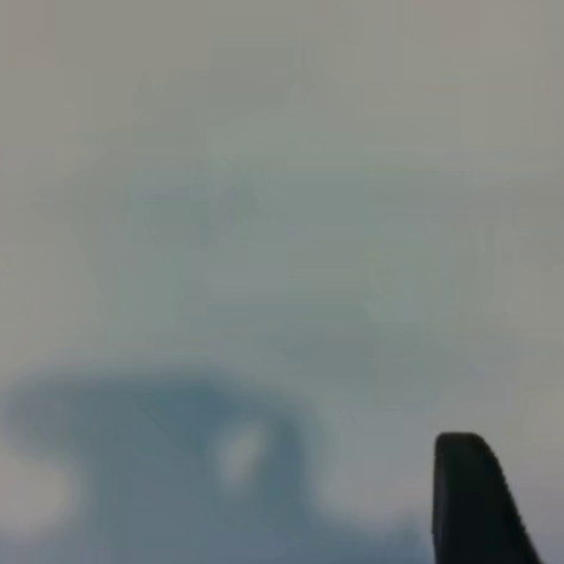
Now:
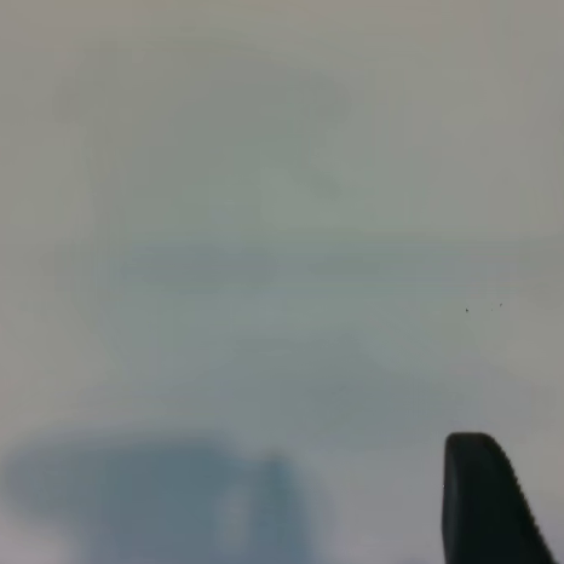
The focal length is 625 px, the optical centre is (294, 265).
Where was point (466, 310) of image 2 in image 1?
[472, 265]
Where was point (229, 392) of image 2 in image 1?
[226, 351]
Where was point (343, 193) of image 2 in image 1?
[344, 138]
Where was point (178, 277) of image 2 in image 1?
[171, 230]
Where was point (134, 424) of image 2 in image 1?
[129, 383]
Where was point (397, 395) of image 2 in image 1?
[399, 354]
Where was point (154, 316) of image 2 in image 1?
[147, 271]
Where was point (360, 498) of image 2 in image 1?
[359, 458]
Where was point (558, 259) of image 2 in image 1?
out of view
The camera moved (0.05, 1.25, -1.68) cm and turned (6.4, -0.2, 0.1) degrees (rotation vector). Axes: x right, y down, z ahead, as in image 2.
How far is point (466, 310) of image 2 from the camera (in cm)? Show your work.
In image 1: (472, 265)
Lens distortion: small
Without the rotation = (472, 265) rotated by (-6.4, 0.2, -0.1) degrees = (476, 335)
Shift in y = 335 − 310 = 25 px
Pixels from centre = 335 − 265 = 70 px
Depth = (focal length × move down − pixels from centre × move ahead) / shift = (625 × 1.25 − 70 × (-1.68)) / 25 = (781.25 − (-117.6)) / 25 = 898.85 / 25 = 36.0 cm
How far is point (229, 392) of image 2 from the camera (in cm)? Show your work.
In image 1: (226, 351)
Lens distortion: small
Without the rotation = (226, 351) rotated by (-6.4, 0.2, -0.1) degrees = (227, 424)
Shift in y = 424 − 392 = 32 px
Pixels from centre = 424 − 265 = 159 px
Depth = (focal length × move down − pixels from centre × move ahead) / shift = (625 × 1.25 − 159 × (-1.68)) / 32 = (781.25 − (-267.12)) / 32 = 1048.37 / 32 = 32.8 cm
